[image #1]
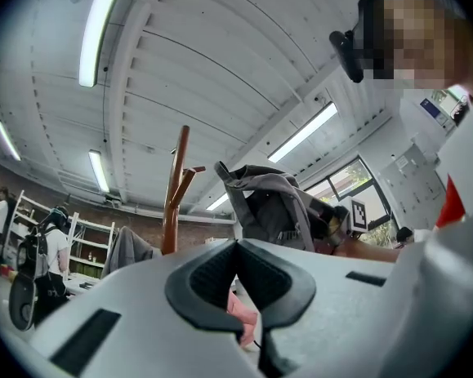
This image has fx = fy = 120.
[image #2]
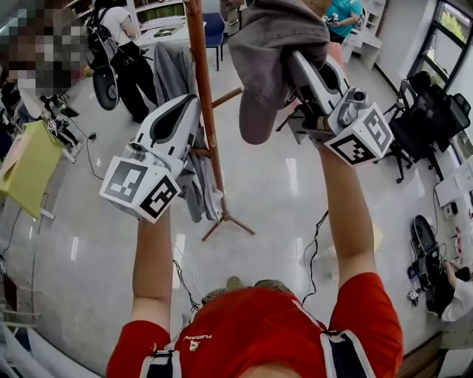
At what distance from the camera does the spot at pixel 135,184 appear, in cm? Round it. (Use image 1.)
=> Roughly 238 cm.
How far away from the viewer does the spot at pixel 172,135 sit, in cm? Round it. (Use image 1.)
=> Roughly 158 cm.
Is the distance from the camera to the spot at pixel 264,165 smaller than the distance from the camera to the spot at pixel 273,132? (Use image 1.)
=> No.
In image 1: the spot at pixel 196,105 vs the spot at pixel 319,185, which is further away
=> The spot at pixel 319,185.
